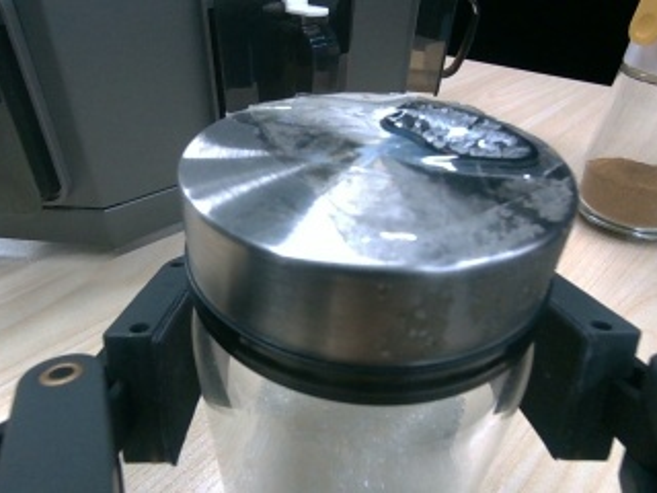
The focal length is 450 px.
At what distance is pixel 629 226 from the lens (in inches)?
9.27

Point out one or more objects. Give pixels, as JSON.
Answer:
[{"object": "steel-lidded jar", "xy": [370, 286]}]

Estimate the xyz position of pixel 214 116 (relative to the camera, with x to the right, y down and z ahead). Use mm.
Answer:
(-55, -62, 209)

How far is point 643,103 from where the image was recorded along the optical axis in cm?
21.0

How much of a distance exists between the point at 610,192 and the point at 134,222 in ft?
0.782

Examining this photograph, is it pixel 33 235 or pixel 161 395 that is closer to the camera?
pixel 161 395

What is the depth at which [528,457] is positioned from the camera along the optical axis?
132 millimetres

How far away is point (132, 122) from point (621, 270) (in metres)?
0.234

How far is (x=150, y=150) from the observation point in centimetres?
19.4

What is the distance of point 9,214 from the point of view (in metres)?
0.192

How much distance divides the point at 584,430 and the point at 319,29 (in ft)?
0.599

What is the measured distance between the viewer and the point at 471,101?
17.42 inches

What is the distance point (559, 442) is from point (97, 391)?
2.88 inches

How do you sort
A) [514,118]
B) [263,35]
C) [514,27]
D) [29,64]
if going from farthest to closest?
1. [514,27]
2. [514,118]
3. [263,35]
4. [29,64]

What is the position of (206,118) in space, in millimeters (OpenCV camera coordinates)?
(-58, -60, 207)

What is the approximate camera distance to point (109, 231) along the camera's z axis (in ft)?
0.650

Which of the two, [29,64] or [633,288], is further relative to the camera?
[633,288]

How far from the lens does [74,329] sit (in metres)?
0.170
